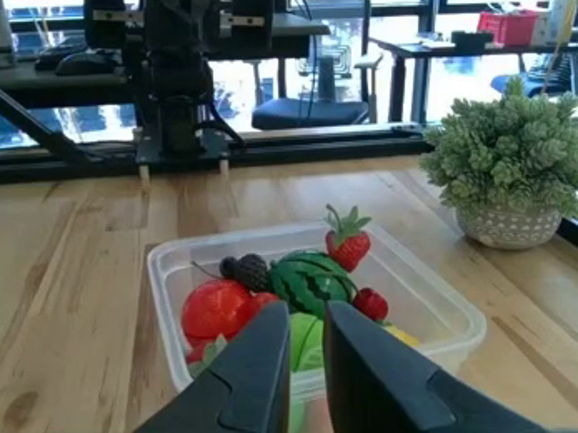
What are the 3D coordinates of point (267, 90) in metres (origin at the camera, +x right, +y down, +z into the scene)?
(-0.120, -0.657, 2.841)

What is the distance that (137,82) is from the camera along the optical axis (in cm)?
68.9

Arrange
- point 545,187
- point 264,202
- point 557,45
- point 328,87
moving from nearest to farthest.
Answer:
point 545,187, point 264,202, point 557,45, point 328,87

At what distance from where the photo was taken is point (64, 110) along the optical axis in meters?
1.110

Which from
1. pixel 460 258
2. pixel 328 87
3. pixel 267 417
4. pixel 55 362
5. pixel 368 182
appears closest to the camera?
pixel 267 417

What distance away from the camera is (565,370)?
0.381m

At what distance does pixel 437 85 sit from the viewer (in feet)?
10.365

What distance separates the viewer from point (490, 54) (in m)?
2.440

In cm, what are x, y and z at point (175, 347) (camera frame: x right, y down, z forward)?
(-6.3, 7.2, 29.1)

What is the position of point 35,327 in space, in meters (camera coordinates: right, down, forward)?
(-0.208, 0.091, 0.425)

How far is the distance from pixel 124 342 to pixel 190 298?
0.071 metres

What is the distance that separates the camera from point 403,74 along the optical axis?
269.1 cm

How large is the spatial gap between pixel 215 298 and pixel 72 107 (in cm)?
87.8

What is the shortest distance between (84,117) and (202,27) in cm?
67.9

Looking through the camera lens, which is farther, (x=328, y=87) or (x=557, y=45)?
(x=328, y=87)

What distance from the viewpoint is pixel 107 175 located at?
2.564ft

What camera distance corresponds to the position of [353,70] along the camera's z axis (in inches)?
114.67

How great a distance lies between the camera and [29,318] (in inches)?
17.26

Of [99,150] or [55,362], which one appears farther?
[99,150]

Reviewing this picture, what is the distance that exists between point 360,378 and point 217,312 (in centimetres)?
29.9

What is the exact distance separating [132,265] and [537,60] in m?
2.910

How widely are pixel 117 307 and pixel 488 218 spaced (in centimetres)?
35.4

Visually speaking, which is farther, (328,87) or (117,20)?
(328,87)
